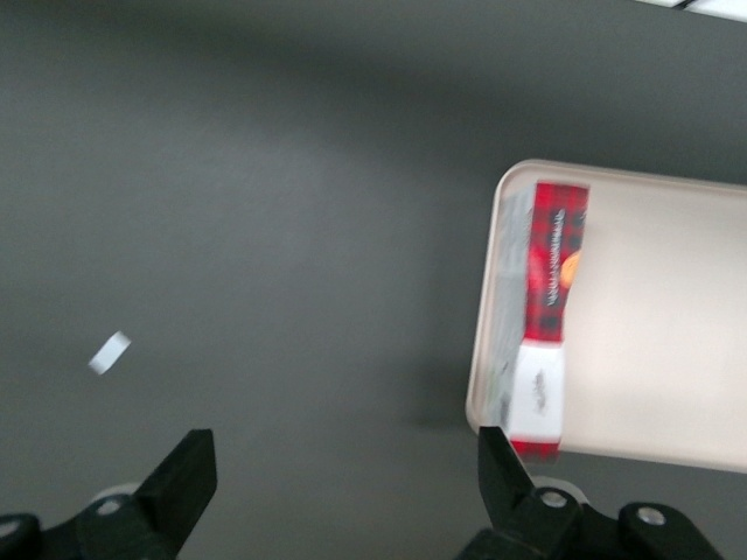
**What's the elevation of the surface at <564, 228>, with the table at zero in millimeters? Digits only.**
108

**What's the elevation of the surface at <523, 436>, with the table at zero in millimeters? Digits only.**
95

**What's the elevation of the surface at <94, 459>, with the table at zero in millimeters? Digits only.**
0

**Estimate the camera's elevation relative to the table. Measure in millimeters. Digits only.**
440

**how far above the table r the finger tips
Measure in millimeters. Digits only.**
279

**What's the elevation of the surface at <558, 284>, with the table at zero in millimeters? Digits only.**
106

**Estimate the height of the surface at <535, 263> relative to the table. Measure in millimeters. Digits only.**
103

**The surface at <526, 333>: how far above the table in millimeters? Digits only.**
98

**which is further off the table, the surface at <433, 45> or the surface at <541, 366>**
surface at <541, 366>

